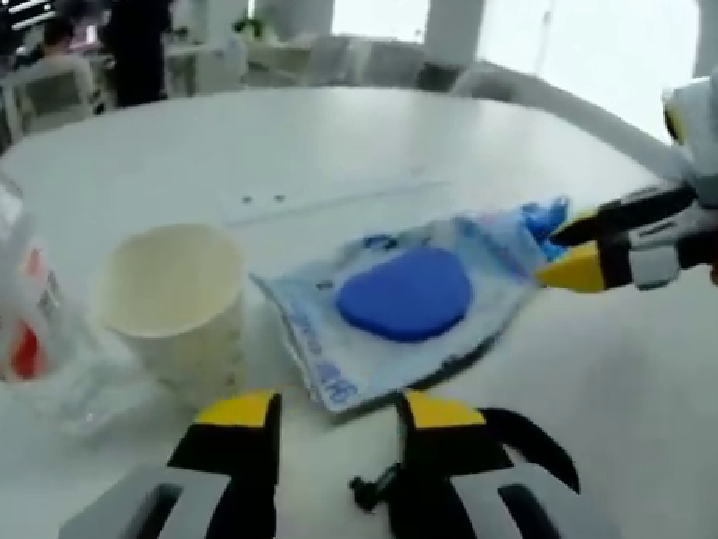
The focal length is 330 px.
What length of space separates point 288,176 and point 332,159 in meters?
0.082

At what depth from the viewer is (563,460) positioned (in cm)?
14.0

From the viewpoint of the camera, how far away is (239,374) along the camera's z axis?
15.8 centimetres

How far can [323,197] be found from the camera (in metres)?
0.341

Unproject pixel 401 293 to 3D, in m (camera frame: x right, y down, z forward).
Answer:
(0.029, 0.017, 0.229)

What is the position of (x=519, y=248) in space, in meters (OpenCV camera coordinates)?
(0.142, -0.017, 0.267)

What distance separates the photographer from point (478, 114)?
89.1 centimetres

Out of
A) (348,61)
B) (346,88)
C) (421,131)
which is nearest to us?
(421,131)

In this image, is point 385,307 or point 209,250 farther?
point 385,307

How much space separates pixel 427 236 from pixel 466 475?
23.2cm

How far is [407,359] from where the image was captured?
193 millimetres

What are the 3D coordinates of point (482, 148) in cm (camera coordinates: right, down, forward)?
(24.4, -23.2, 58.6)

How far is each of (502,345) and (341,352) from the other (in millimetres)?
118

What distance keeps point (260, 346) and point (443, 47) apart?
3.124m

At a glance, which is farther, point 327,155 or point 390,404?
point 327,155

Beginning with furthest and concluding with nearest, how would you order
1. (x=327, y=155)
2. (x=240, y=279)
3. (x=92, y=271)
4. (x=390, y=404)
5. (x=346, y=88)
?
(x=346, y=88)
(x=327, y=155)
(x=92, y=271)
(x=390, y=404)
(x=240, y=279)

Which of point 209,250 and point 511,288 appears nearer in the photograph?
point 209,250

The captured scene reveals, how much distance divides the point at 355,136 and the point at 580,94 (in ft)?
7.205

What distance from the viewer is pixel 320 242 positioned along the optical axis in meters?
0.281

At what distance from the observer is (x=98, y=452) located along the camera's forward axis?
11.5 centimetres

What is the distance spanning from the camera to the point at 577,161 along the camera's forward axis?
0.726 meters

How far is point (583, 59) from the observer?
1.545 m

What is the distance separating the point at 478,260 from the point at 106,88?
9.033 ft
